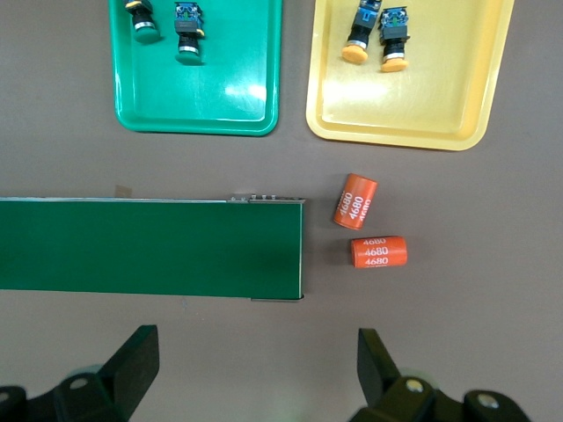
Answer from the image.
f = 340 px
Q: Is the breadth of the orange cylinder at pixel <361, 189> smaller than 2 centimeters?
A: no
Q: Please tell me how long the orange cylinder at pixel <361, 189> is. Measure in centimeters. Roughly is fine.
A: 8 centimeters
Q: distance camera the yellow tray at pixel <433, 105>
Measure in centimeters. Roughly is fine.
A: 52 centimeters
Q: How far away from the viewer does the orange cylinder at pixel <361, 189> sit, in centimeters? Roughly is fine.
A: 52 centimeters
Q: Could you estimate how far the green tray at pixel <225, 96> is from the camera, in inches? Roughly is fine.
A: 21 inches
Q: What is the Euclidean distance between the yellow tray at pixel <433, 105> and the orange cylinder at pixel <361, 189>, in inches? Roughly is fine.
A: 7 inches
